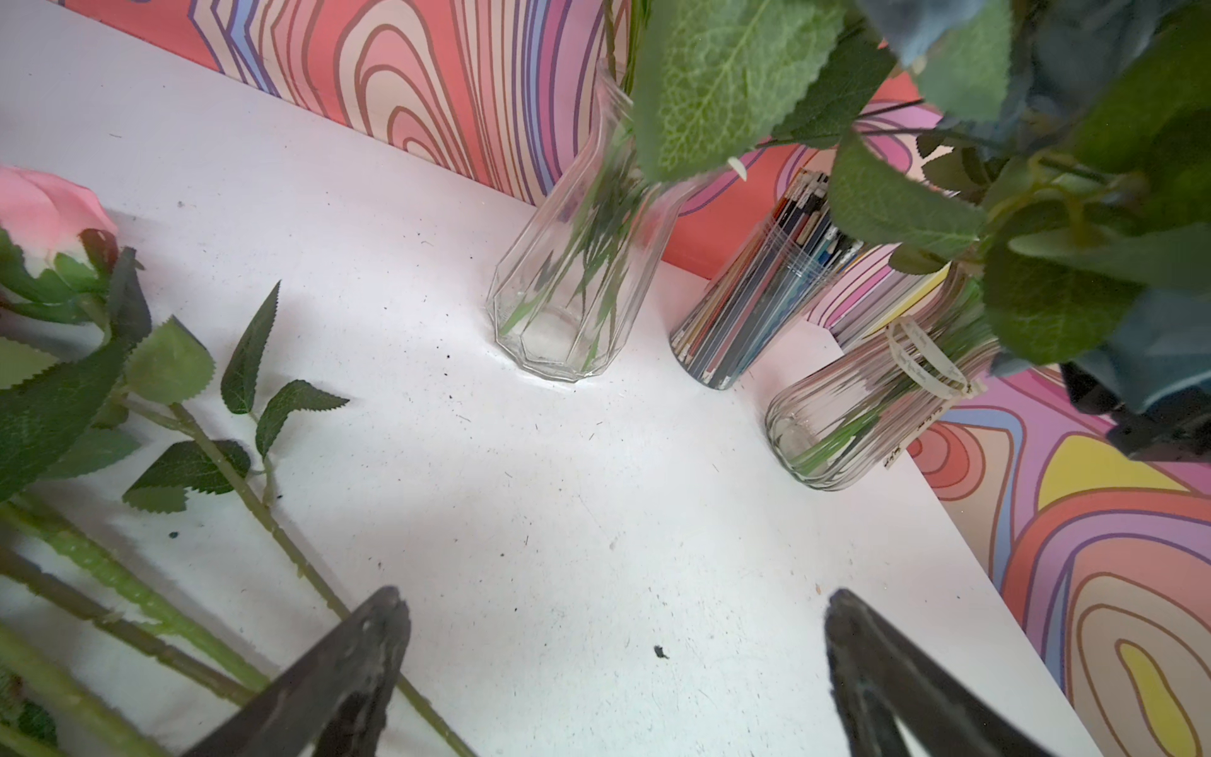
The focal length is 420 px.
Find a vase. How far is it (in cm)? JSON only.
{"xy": [842, 421], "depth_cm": 37.0}
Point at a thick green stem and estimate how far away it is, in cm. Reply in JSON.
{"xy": [111, 621], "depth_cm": 14.5}
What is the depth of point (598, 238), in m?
0.27
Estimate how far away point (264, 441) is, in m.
0.19
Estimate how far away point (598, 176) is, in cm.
24.7
